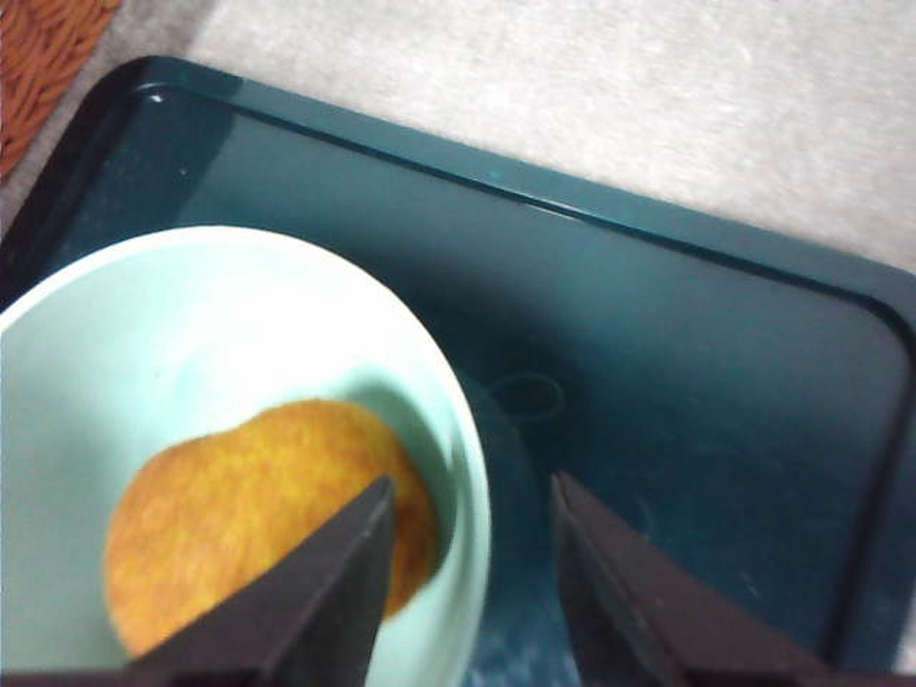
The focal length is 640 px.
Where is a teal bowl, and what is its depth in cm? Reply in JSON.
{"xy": [173, 329], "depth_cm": 16.1}
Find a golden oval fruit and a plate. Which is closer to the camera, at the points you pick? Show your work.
Golden oval fruit: pixel (245, 517), depth ≈ 12.9 cm
Plate: pixel (687, 372), depth ≈ 16.6 cm
Comparison: 12.9 < 16.6
Closer to the camera: golden oval fruit
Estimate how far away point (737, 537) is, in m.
0.155
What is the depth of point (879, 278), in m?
0.161
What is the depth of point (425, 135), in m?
0.192
